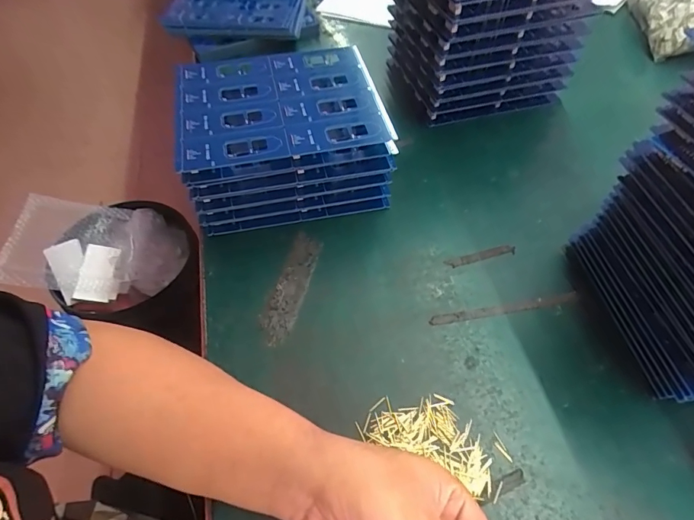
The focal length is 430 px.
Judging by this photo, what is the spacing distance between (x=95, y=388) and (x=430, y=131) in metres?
0.447

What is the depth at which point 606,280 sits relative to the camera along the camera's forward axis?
1.260ft

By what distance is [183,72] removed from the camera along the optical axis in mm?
467

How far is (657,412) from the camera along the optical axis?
1.094 ft

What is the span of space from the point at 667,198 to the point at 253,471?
321 mm

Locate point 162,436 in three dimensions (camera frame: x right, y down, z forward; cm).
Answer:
(-12.5, 11.9, 29.1)

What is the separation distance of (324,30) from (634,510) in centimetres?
69.9

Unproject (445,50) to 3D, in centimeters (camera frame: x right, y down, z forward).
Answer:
(10.4, -22.0, 45.1)

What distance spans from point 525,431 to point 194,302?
720 millimetres

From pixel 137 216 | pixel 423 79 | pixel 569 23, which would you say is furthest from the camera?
pixel 137 216

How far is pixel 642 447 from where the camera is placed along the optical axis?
0.319 m

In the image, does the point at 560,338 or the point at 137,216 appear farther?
the point at 137,216

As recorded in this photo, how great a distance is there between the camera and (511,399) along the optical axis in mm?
342

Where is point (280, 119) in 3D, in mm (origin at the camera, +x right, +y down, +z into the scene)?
(-63, -133, 406)

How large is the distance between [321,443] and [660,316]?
0.895 feet

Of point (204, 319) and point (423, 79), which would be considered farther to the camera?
point (423, 79)

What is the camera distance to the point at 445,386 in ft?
1.141

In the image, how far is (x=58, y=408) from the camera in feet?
0.966

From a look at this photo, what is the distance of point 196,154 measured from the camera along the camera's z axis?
1.244 feet

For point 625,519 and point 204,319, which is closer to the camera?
point 625,519

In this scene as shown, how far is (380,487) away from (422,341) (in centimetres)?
15.2

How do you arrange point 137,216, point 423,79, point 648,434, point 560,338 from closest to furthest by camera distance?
point 648,434 → point 560,338 → point 423,79 → point 137,216

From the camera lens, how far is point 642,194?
12.23 inches
